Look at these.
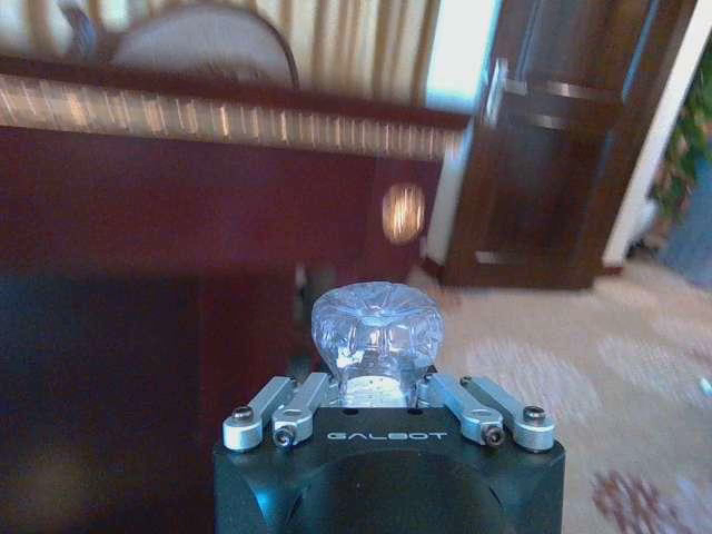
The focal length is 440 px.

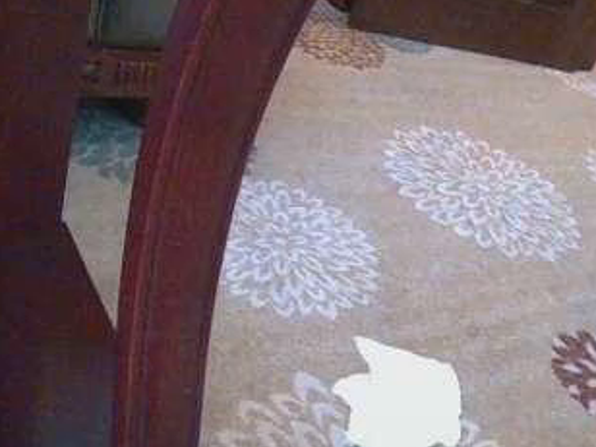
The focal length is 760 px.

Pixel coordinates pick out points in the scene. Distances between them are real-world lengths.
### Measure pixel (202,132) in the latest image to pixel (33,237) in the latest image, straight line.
0.50m

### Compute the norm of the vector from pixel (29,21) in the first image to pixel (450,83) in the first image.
1.85m

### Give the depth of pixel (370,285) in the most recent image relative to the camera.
1.19m

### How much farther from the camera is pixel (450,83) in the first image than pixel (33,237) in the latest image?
1.11m

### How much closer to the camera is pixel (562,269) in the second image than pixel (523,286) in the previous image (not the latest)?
0.76m

